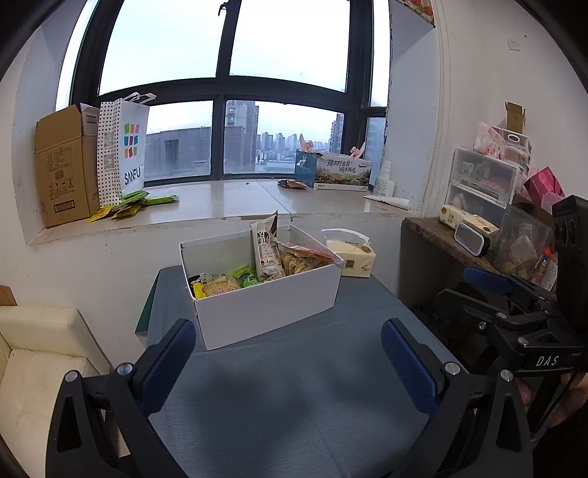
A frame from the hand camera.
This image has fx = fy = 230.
- Which one's further back, the surface at <215, 220> or the tall upright packet?
= surface at <215, 220>
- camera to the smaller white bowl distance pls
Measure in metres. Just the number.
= Smaller white bowl not found
- Is there a yellow packet in view?
= Yes
- Where in the image can you see the white cardboard box?
= <265, 309>
